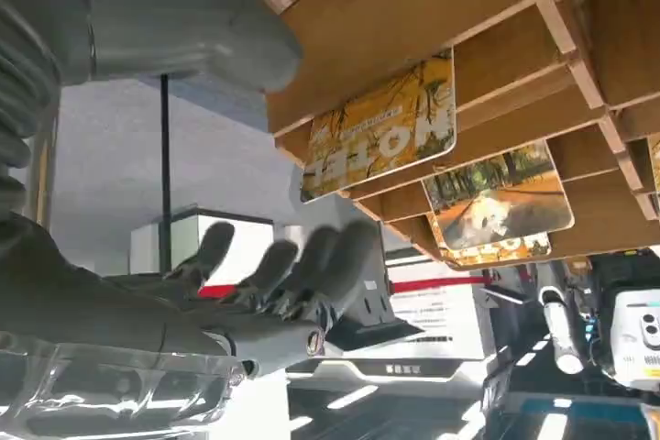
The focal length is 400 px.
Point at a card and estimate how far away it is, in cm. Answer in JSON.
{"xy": [499, 199], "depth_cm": 16.9}
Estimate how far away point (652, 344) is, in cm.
146.1
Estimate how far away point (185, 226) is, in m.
3.42
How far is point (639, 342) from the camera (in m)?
1.48
